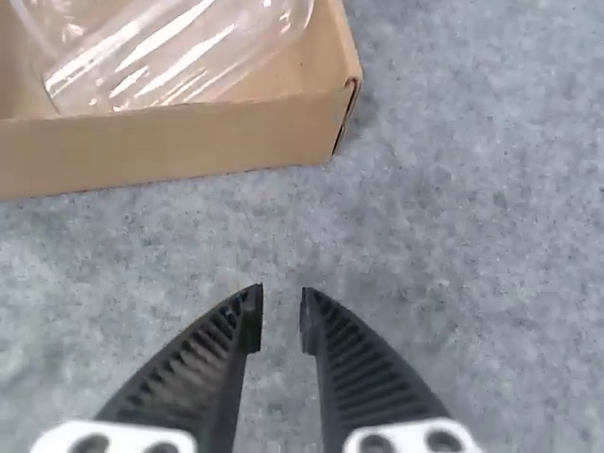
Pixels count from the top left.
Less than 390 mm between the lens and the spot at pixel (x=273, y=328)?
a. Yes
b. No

a

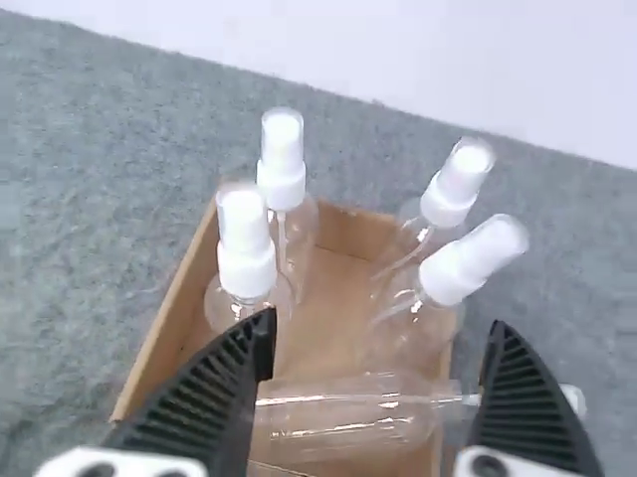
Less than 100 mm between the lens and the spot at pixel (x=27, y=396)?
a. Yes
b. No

b

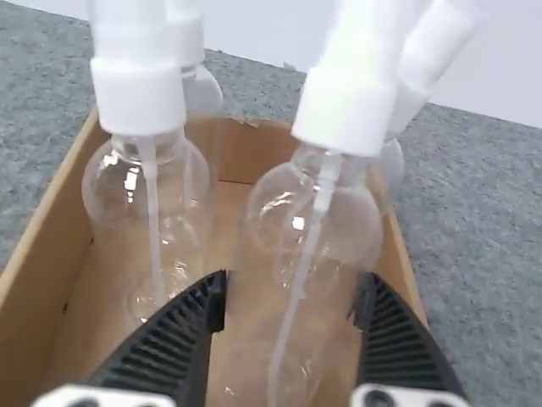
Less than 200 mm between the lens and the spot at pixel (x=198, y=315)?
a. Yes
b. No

a

